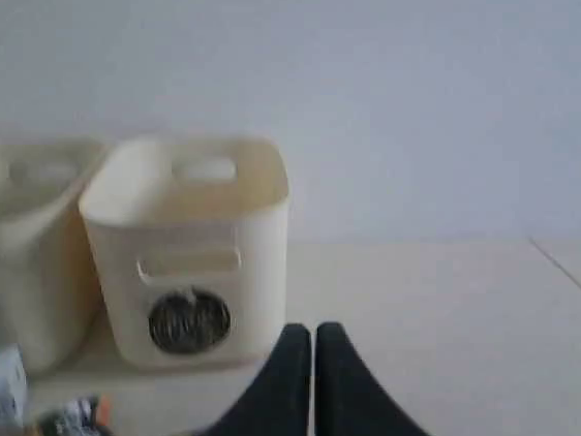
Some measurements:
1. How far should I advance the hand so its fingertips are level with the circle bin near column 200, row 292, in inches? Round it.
11 inches.
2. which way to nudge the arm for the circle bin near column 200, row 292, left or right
Left.
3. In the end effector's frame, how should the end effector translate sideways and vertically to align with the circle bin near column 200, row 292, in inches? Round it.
Left by 4 inches, down by 5 inches.
